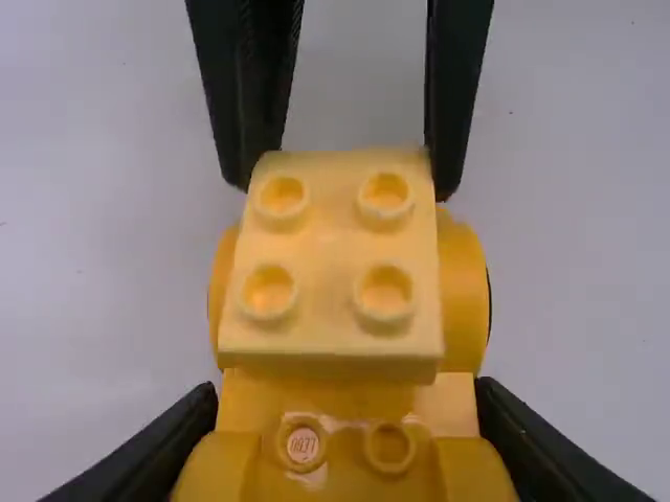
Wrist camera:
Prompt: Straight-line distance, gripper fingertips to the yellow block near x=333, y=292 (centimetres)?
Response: about 3.9 centimetres

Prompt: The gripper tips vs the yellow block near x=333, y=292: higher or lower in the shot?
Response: lower

